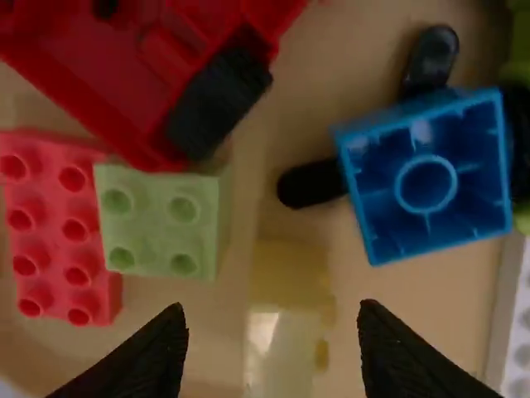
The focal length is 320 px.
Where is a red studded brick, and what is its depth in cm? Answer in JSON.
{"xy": [62, 225], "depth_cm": 9.8}
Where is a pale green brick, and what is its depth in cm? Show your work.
Position in the image: (158, 220)
Endpoints: (100, 218), (218, 225)
Size in the image = √((218 − 100)² + (225 − 218)²) = 118 px
Actual size ≈ 3.2 cm
Depth = focal length × actual size / size in the image = 320 × 3.2 / 118 = 8.7 cm
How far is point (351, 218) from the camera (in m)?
0.107
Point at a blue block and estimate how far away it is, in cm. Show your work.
Position in the image: (484, 178)
Endpoints: (413, 98), (448, 246)
Size in the image = √((448 − 413)² + (246 − 98)²) = 152 px
Actual size ≈ 3.7 cm
Depth = focal length × actual size / size in the image = 320 × 3.7 / 152 = 7.8 cm
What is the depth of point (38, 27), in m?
0.075
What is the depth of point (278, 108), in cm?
9.3
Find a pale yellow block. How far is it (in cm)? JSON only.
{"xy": [291, 279], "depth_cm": 9.1}
